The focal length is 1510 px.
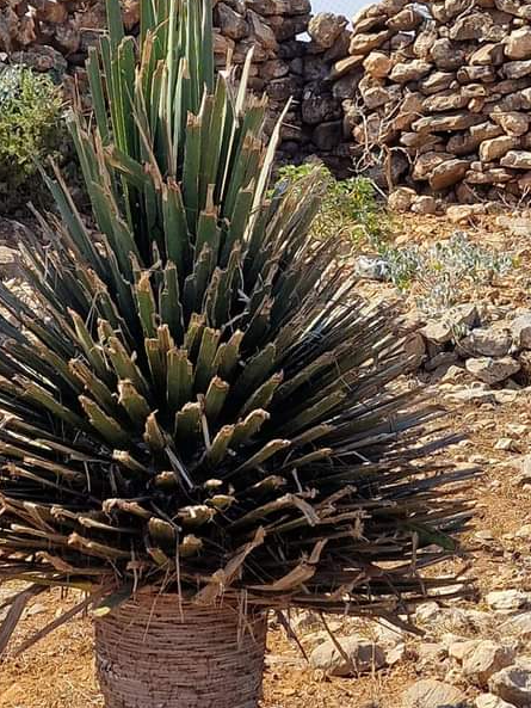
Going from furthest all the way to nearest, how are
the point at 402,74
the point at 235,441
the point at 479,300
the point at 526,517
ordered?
the point at 402,74 > the point at 479,300 > the point at 526,517 > the point at 235,441

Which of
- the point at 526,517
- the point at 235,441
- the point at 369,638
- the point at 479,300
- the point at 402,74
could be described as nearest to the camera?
the point at 235,441

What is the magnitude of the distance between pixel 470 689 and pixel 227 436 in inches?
52.8

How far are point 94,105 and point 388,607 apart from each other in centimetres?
109

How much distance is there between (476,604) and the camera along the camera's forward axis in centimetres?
436

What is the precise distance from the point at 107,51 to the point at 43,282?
0.46 metres

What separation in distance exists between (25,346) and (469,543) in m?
2.46

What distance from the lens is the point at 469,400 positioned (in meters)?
6.53

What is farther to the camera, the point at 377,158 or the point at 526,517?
the point at 377,158

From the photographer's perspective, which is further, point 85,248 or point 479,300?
point 479,300

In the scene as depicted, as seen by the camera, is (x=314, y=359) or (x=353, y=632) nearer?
(x=314, y=359)

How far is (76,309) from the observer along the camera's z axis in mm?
2891

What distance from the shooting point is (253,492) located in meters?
2.69

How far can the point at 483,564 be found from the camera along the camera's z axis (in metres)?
4.79

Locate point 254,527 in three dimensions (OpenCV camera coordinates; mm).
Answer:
(-20, 310, 2708)

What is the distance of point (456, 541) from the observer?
296cm

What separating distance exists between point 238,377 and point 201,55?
630 millimetres

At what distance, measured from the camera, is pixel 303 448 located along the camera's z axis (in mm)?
2801

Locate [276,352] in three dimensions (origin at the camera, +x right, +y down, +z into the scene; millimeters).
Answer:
(18, -2, 2737)

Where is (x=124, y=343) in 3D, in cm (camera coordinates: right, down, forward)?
(-26, -2, 275)

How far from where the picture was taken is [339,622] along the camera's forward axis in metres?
4.04

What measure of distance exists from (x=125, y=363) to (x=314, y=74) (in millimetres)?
13092

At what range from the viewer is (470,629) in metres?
4.08
